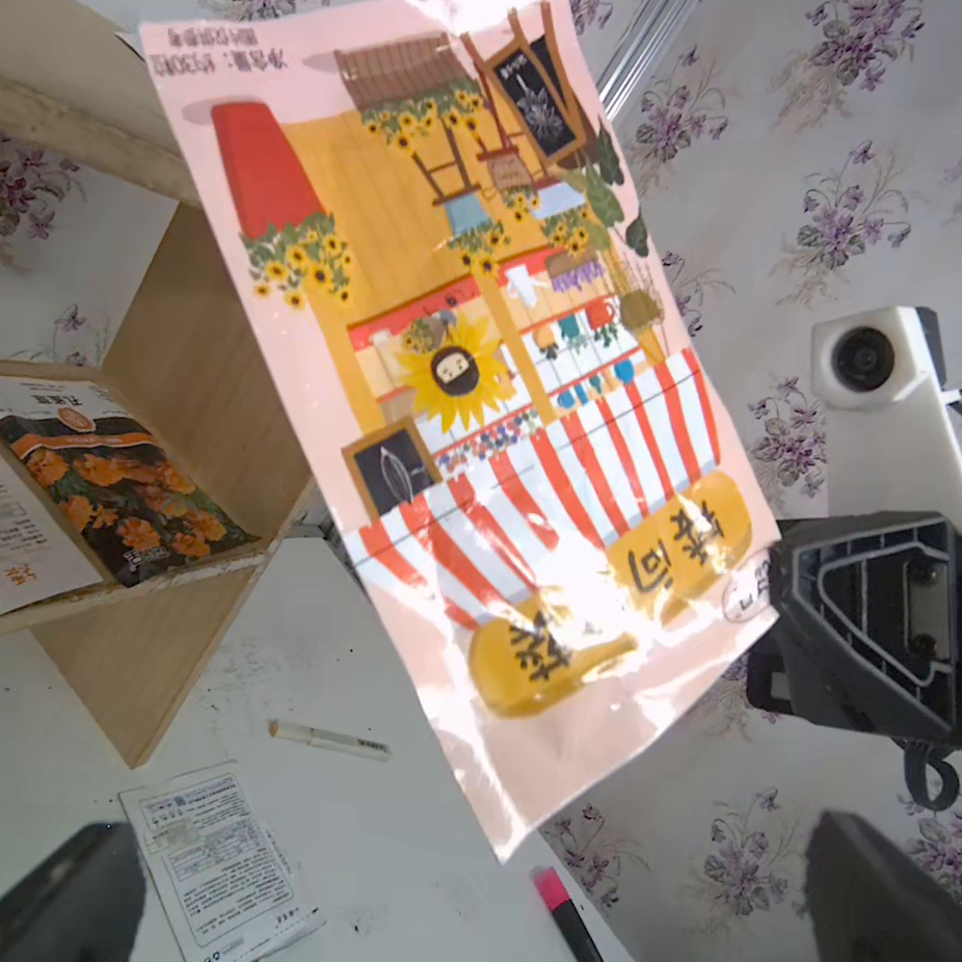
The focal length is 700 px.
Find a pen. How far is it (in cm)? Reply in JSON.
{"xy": [329, 738], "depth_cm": 68.9}
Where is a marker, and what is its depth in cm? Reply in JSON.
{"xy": [568, 928], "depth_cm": 68.1}
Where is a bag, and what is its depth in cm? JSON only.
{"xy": [485, 382], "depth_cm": 18.6}
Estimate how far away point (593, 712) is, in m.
0.18
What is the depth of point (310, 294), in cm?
16.8
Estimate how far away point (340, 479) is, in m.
0.16
